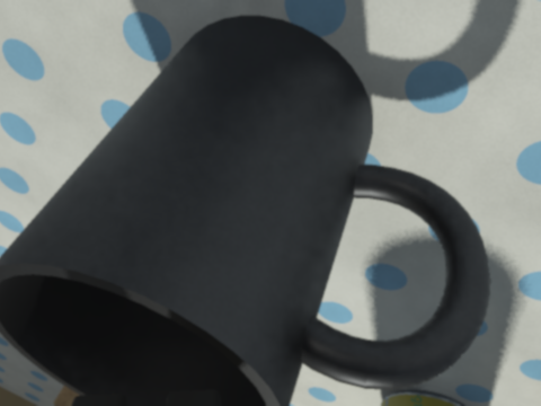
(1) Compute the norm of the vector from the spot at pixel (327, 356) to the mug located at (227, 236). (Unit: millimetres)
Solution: In the real scene, the spot at pixel (327, 356) and the mug located at (227, 236) are separated by 34 millimetres, point to point.
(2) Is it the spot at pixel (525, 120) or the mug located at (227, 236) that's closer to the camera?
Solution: In the comparison between the spot at pixel (525, 120) and the mug located at (227, 236), the closer to the camera is the mug located at (227, 236).
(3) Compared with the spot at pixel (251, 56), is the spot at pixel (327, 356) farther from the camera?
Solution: Nope
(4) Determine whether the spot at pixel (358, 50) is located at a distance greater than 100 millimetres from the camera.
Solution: Yep
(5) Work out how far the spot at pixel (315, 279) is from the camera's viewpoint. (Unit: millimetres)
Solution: By my estimate, the spot at pixel (315, 279) is 114 millimetres from the camera.
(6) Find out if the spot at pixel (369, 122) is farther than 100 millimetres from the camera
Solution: Yep
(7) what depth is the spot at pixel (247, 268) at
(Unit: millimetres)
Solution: The spot at pixel (247, 268) has a depth from the camera of 96 millimetres.
